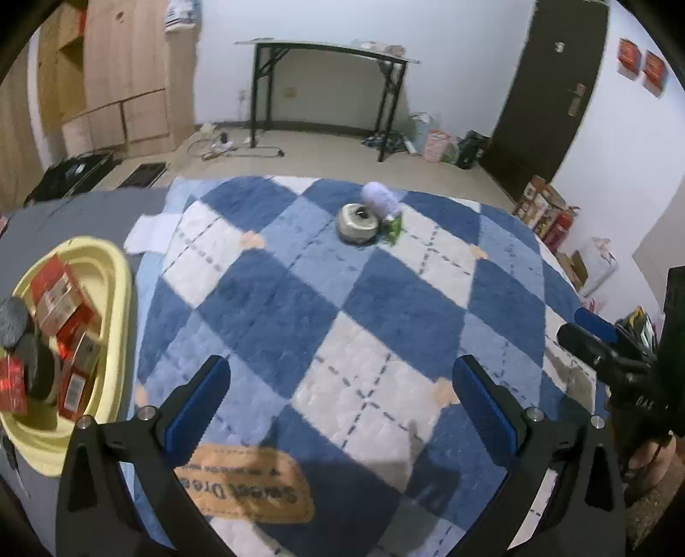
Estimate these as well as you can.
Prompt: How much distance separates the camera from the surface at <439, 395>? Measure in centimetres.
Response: 20.5 cm

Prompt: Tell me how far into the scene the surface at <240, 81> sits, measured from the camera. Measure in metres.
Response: 1.296 m

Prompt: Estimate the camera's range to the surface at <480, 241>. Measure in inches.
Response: 13.0 in

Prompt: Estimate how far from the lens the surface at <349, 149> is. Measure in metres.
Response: 1.508 m

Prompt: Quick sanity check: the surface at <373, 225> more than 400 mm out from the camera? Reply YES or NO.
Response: NO

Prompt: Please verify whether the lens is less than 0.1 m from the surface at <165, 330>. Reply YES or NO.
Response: NO

